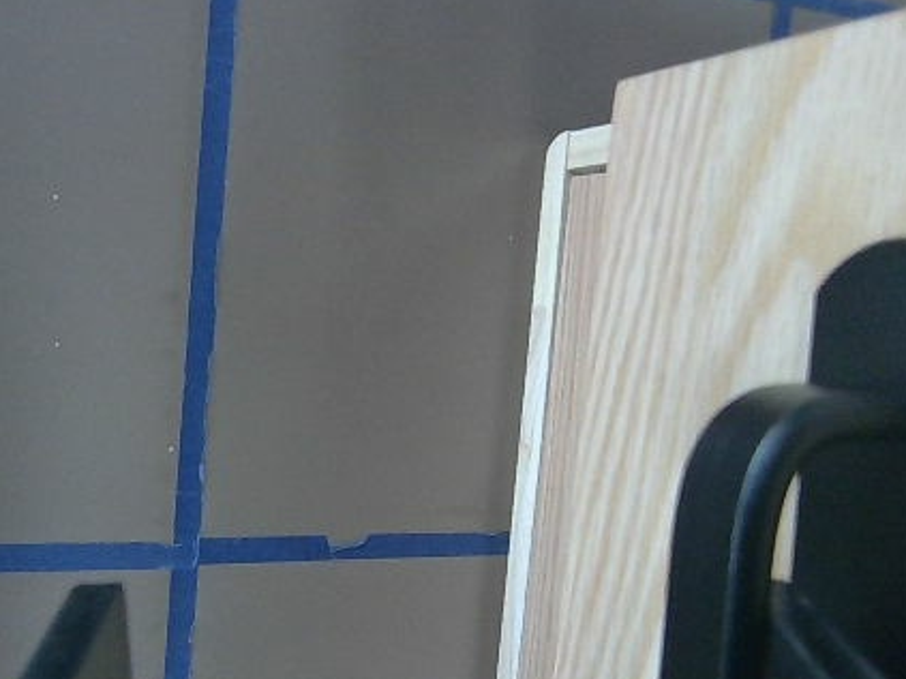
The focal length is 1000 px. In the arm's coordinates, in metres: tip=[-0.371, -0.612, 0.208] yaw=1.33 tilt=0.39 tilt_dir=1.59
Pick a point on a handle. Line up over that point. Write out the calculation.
Handle: pixel (725, 624)
Where the gripper would land: (180, 417)
Gap right in the image ≈ 0.028 m
Gap up in the image ≈ 0.006 m (measured in the arm's xy plane; from this camera angle, the point appears below the landing spot)
Image right, in the arm's axes = (cos(yaw), sin(yaw)) = (cos(1.33), sin(1.33)) = (0.238, 0.971)
Image up, in the arm's axes = (-sin(yaw), cos(yaw)) = (-0.971, 0.238)
Move = gap right * image right + gap up * image up = 0.028 * (0.238, 0.971) + 0.006 * (-0.971, 0.238) = (0.001, 0.029) m
Goal = tip + move = (-0.371, -0.612) + (0.001, 0.029) = (-0.370, -0.583) m
Distance to move = sqrt(0.001^2 + 0.029^2) = 0.029 m
Lined up already (within 0.02 m)? 0.029 >= 0.02, so no
